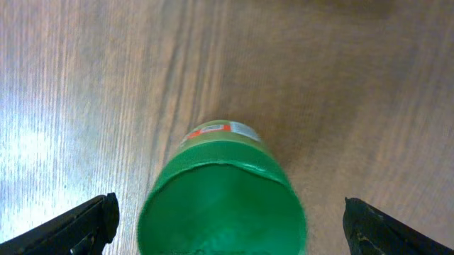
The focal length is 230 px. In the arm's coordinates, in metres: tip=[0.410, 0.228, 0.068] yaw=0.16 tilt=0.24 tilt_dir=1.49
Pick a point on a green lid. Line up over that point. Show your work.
Green lid: at (223, 205)
Going straight down, the gripper lands at: (224, 211)
Gap right in the picture: about -0.001 m
Gap up in the picture: about 0.012 m
Picture right, in the arm's axes = (cos(yaw), sin(yaw)) = (cos(0.16), sin(0.16)) = (0.987, 0.159)
Picture up, in the arm's axes = (-sin(yaw), cos(yaw)) = (-0.159, 0.987)
Move = gap right * picture right + gap up * picture up = -0.001 * (0.987, 0.159) + 0.012 * (-0.159, 0.987) = (-0.003, 0.012) m
New position = tip + move = (0.410, 0.228) + (-0.003, 0.012) = (0.407, 0.240) m
Distance to move = sqrt((-0.003)^2 + 0.012^2) = 0.012 m
Lined up before the move (within 0.02 m)? 0.012 < 0.02, so yes
